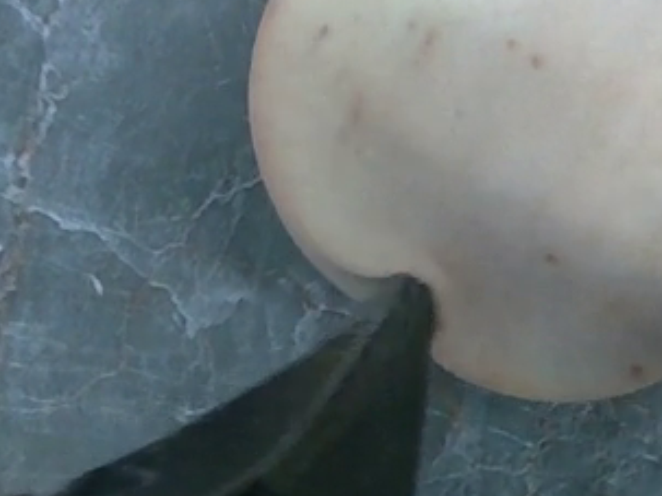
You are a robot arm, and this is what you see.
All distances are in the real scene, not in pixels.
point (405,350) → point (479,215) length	2.3 centimetres
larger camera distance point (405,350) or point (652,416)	point (652,416)
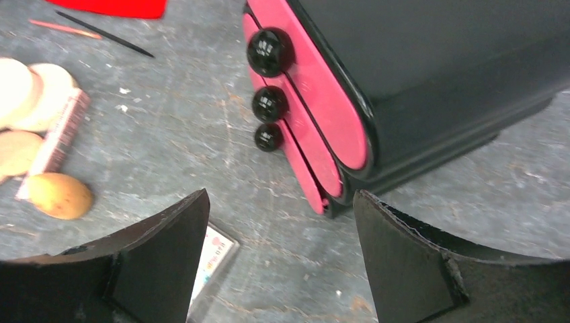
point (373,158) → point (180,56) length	31.1 centimetres
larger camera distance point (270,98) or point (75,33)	point (75,33)
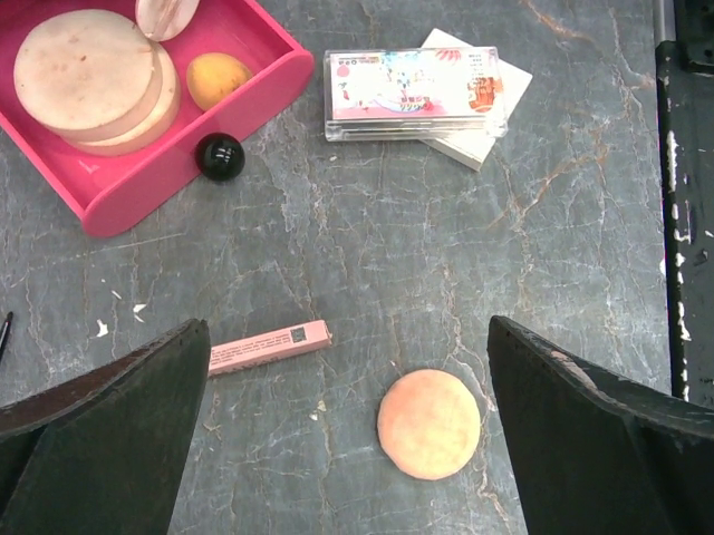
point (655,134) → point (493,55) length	13.0 centimetres
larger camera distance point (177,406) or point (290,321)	point (290,321)
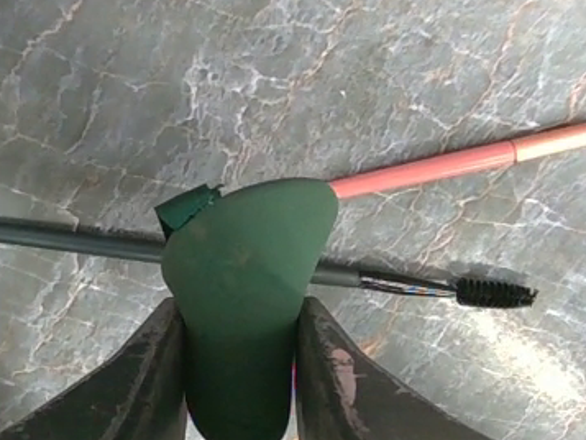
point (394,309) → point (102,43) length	10.9 centimetres
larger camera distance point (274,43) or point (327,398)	point (274,43)
